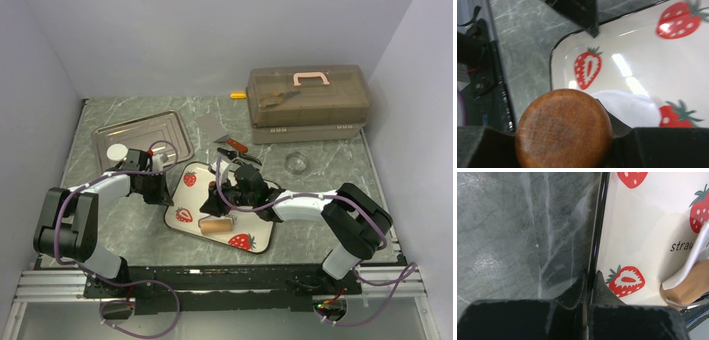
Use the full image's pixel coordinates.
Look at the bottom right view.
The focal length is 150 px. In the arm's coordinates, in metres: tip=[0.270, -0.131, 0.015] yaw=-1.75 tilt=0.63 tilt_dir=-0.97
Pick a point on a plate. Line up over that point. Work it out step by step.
Plate: pixel (647, 224)
Spot straight below the gripper: (589, 271)
Error right in the image ≈ 0.065 m
Error up in the image ≈ 0.042 m
Image right, in the arm's axes = (cos(yaw), sin(yaw)) = (cos(-1.75), sin(-1.75)) = (-0.178, -0.984)
Image up, in the arm's axes = (-sin(yaw), cos(yaw)) = (0.984, -0.178)
Move = error right * image right + error up * image up = 0.065 * (-0.178, -0.984) + 0.042 * (0.984, -0.178) = (0.030, -0.071) m
Goal = tip + move = (0.270, -0.131) + (0.030, -0.071) = (0.300, -0.202) m
Distance to move = sqrt(0.030^2 + (-0.071)^2) = 0.077 m
Lined up to begin with (within 0.02 m)? 0.077 >= 0.02, so no
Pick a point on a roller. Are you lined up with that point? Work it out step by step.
Roller: pixel (696, 282)
Spot straight below the gripper: (589, 271)
Error right in the image ≈ 0.148 m
Error up in the image ≈ -0.042 m
Image right, in the arm's axes = (cos(yaw), sin(yaw)) = (cos(-1.75), sin(-1.75)) = (-0.178, -0.984)
Image up, in the arm's axes = (-sin(yaw), cos(yaw)) = (0.984, -0.178)
Move = error right * image right + error up * image up = 0.148 * (-0.178, -0.984) + (-0.042) * (0.984, -0.178) = (-0.068, -0.138) m
Goal = tip + move = (0.270, -0.131) + (-0.068, -0.138) = (0.202, -0.269) m
Distance to move = sqrt((-0.068)^2 + (-0.138)^2) = 0.154 m
Lined up (within 0.02 m)? 0.154 >= 0.02, so no
